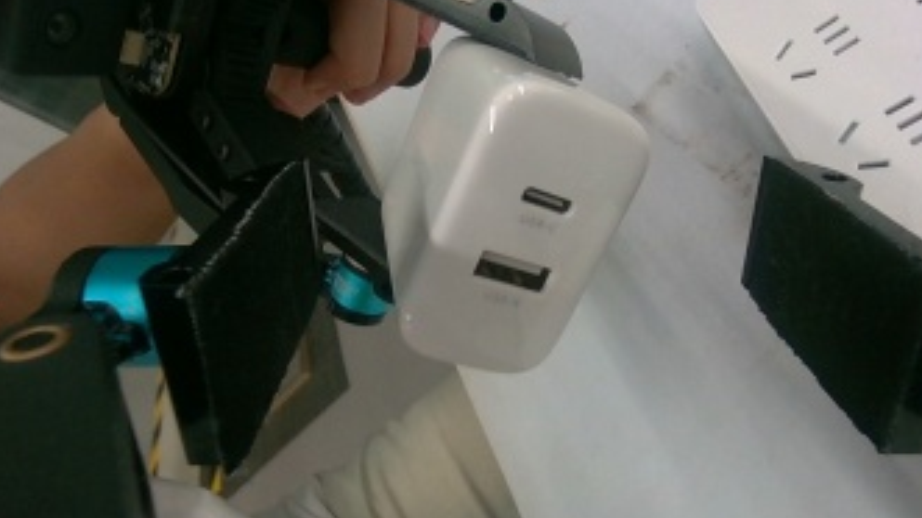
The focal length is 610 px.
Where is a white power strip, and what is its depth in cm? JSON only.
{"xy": [892, 15], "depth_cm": 18.4}
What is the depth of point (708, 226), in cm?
22.8
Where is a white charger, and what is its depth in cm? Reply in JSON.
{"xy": [519, 171], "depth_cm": 9.0}
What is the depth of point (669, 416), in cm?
20.6
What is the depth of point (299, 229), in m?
0.103
